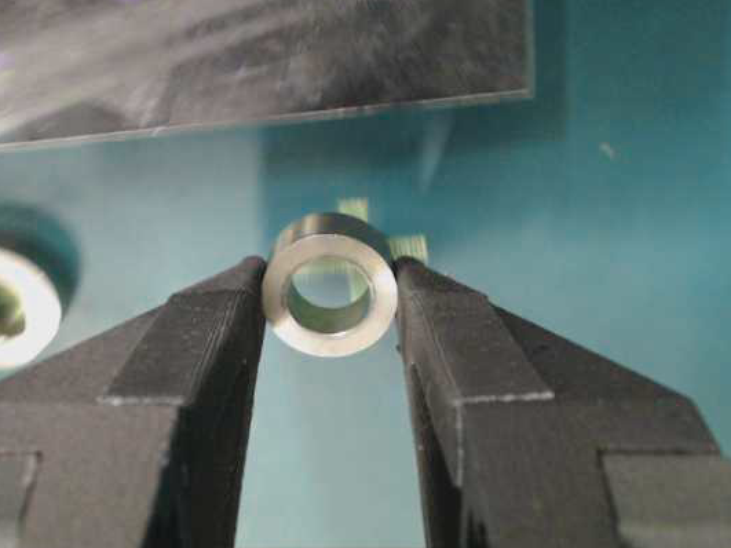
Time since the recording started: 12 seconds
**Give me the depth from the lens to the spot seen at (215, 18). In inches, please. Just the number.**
5.2

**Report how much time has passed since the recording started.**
12 seconds

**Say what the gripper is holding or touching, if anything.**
It is holding a small, silvery metal ring between its two fingers.

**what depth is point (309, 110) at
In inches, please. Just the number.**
5.4

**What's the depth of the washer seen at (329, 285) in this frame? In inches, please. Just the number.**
7.1

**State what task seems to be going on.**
The gripper seems to be picking up or placing a small metal ring.

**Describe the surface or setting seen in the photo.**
There is a smooth teal or blue-green surface, with a dark, shiny flat panel along the top of the view.

